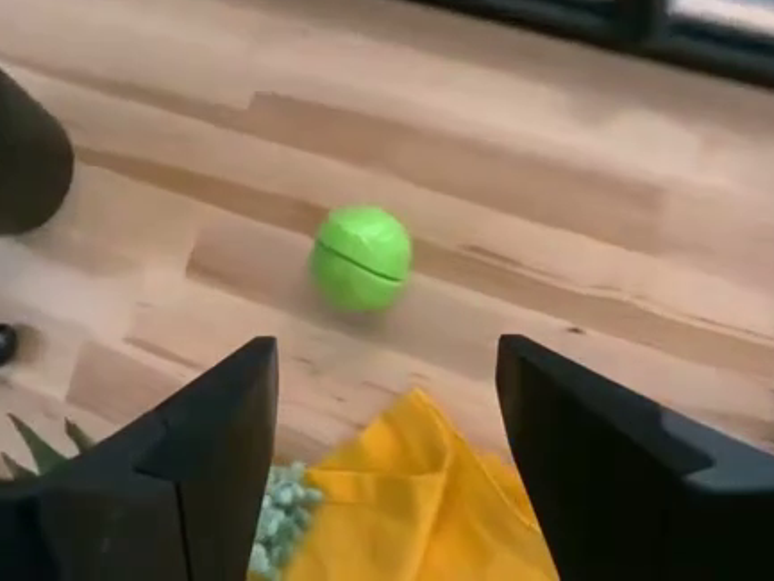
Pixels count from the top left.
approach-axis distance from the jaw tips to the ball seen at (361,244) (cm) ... 16.8
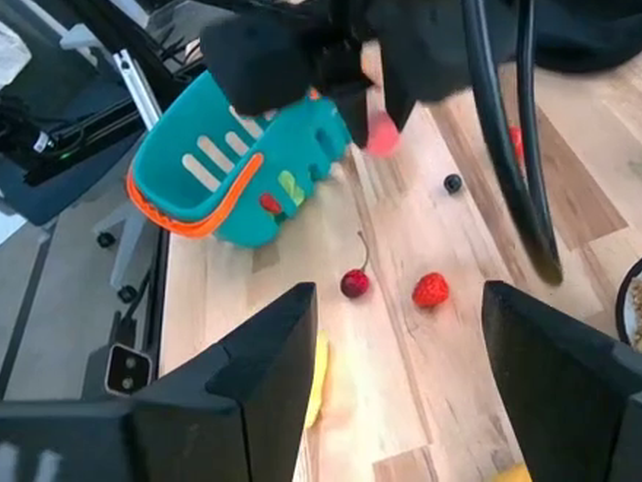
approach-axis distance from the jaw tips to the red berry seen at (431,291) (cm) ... 20.7
